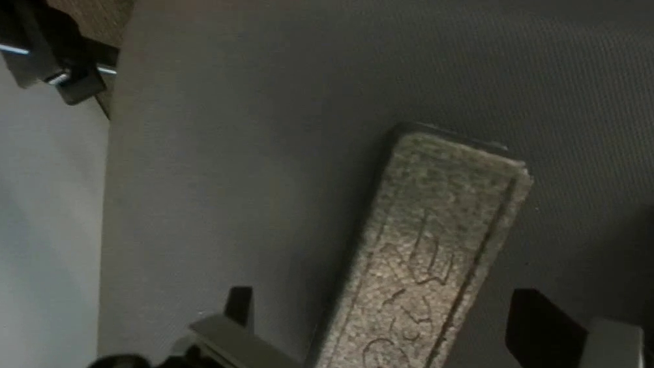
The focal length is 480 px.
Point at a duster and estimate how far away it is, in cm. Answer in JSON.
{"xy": [427, 260], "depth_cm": 20.2}
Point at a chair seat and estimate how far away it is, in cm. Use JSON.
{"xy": [198, 228], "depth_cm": 22.2}
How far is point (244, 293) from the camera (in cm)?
14.9
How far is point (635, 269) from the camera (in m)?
0.205
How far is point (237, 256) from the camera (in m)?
0.225
